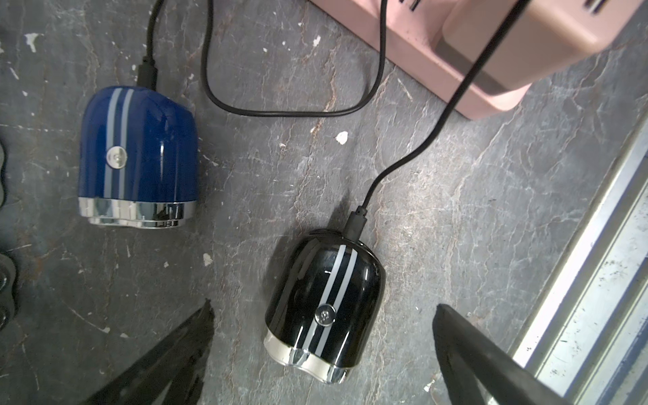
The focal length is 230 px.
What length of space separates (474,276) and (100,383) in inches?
9.97

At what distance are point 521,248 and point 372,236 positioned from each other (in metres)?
0.091

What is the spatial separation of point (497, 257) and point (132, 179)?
0.206 metres

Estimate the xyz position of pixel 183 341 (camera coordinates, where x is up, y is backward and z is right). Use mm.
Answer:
(-47, -77, -47)

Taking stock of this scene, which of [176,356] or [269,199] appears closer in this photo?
[176,356]

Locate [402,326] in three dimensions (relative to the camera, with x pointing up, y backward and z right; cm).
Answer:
(-7.9, -14.2, 5.1)

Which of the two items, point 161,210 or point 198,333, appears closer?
point 198,333

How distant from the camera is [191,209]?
0.419 ft

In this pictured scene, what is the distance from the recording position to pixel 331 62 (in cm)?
13.3

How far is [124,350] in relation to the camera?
149 millimetres

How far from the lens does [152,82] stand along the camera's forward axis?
0.124 meters

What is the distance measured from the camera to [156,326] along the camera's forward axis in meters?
0.147

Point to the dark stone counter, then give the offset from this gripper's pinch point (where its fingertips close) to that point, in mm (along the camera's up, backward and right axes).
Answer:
[456, 196], offset (49, -41, 81)

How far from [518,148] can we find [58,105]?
0.282 m

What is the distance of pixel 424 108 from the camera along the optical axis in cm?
13.4

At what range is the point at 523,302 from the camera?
14.0 centimetres

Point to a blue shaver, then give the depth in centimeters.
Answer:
(137,154), 10.9 centimeters

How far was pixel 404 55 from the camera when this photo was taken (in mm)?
119

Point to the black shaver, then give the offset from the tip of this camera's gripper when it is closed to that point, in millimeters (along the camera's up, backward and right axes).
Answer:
[324,311], offset (-3, -15, 1)

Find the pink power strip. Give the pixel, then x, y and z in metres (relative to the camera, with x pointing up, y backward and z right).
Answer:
(438, 66), at (0.057, -0.109, 0.056)

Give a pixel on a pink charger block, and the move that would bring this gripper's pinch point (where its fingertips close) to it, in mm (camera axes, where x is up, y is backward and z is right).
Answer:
(525,31), offset (98, 25, 64)

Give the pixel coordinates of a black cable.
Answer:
(411, 156)

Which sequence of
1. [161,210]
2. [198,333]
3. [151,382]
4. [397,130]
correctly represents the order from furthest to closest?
1. [397,130]
2. [161,210]
3. [198,333]
4. [151,382]
